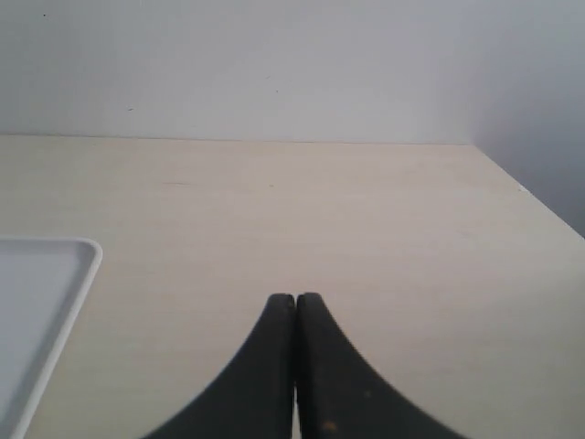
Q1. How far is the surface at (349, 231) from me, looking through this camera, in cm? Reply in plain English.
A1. From where the picture was taken, the surface at (349, 231) is about 50.5 cm away.

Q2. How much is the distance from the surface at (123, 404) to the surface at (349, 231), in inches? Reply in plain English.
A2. Taking depth into account, the surface at (123, 404) and the surface at (349, 231) are 11.3 in apart.

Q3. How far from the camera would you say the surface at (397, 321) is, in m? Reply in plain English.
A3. The distance between the lens and the surface at (397, 321) is 0.390 m.

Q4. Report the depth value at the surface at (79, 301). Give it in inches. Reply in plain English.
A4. The surface at (79, 301) has a depth from the camera of 14.6 in.

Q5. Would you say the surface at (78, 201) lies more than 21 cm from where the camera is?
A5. Yes

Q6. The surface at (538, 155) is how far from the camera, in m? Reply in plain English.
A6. From the lens, the surface at (538, 155) is about 0.789 m away.

